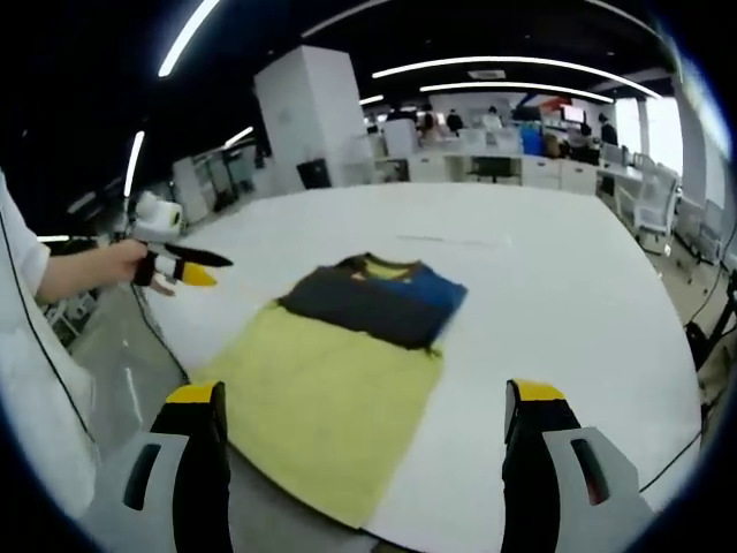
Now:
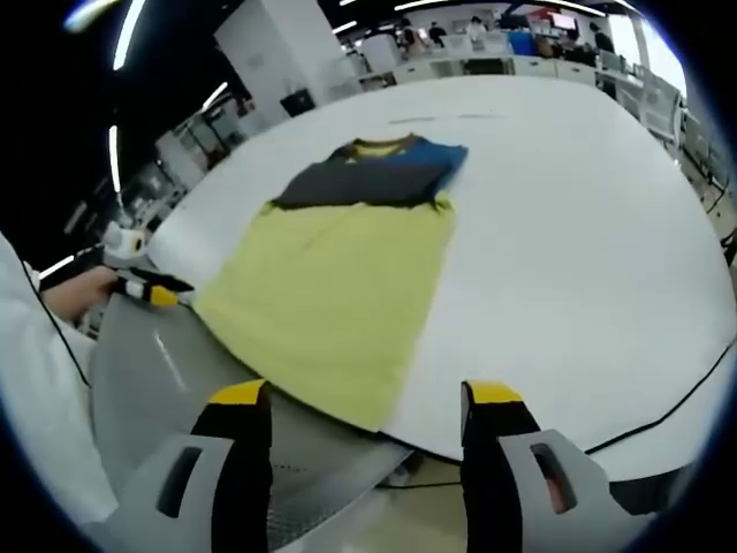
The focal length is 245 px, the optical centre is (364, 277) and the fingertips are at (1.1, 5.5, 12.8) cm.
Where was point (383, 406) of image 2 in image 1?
[365, 509]
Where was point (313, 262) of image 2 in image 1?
[315, 382]
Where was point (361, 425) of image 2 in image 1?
[344, 522]
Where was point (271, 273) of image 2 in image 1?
[273, 380]
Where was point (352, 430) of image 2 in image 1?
[335, 526]
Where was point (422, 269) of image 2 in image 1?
[409, 412]
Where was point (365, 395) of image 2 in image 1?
[350, 502]
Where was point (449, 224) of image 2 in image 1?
[438, 371]
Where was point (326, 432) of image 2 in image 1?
[311, 527]
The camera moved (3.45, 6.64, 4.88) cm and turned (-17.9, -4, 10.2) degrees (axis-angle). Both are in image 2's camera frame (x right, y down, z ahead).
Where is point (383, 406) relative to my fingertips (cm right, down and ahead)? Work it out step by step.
Same point in image 1: (365, 509)
Lens distortion: too large to triangulate
Estimated depth: about 15.9 cm
Right of the camera: about 1.4 cm
Down from the camera: about 9.4 cm
Offset = (right, down, depth) - fingertips = (1.4, 9.4, 15.9) - (1.1, 5.5, 12.8) = (0.3, 3.9, 3.1) cm
If I closed now, would that point be between the fingertips? no
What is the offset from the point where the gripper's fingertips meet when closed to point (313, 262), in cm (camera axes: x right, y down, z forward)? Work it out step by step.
Same point in image 1: (315, 382)
Lens distortion: too large to triangulate
Estimated depth: about 28.9 cm
Right of the camera = (x - centre x) * depth / focal length = (313 - 364) * 28.9 / 245 = -6.0 cm
Down from the camera = (y - centre y) * depth / focal length = (262 - 277) * 28.9 / 245 = -1.8 cm
Offset = (right, down, depth) - fingertips = (-6.0, -1.8, 28.9) - (1.1, 5.5, 12.8) = (-7.1, -7.3, 16.1) cm
If I closed now, would that point be between the fingertips? no
